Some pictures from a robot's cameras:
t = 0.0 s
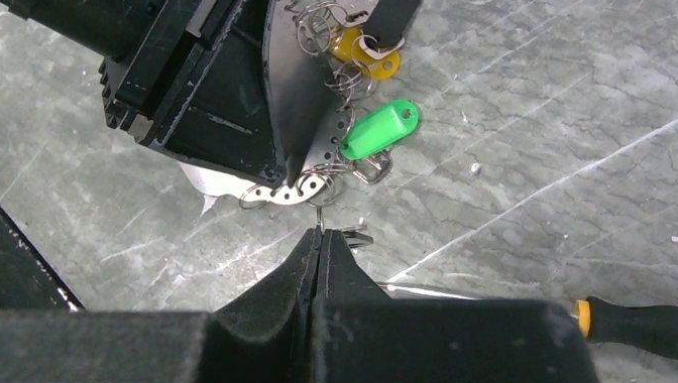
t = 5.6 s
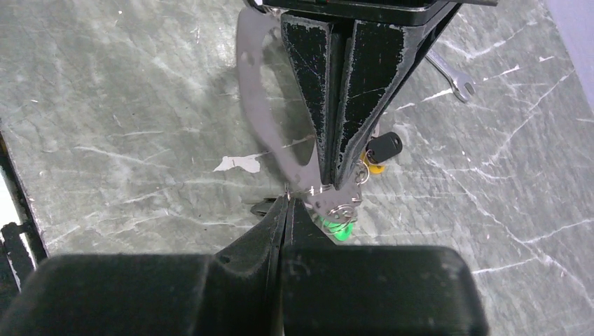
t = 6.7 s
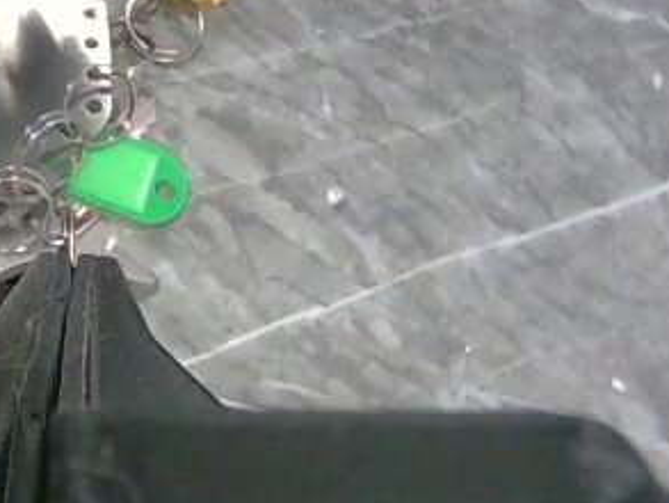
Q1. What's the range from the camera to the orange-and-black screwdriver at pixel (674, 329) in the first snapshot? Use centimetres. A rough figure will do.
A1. 18 centimeters

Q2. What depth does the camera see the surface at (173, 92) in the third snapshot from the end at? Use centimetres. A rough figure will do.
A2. 17 centimeters

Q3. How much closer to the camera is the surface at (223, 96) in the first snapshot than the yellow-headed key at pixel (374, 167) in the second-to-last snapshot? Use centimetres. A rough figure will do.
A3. 7 centimeters

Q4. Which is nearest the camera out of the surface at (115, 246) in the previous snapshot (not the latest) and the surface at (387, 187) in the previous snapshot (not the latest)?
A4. The surface at (115, 246) in the previous snapshot (not the latest)

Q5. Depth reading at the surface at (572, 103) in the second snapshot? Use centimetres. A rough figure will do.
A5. 47 centimeters

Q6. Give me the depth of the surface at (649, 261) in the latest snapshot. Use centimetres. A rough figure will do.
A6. 33 centimeters

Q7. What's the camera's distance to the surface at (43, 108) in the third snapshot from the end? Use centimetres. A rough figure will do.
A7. 33 centimeters

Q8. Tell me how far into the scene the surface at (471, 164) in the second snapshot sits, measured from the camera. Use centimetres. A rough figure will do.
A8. 34 centimeters

